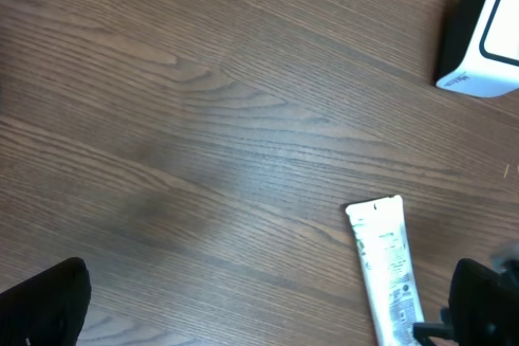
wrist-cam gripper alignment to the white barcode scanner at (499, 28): 0.25 m right, then 0.04 m up
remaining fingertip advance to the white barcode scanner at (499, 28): 0.32 m
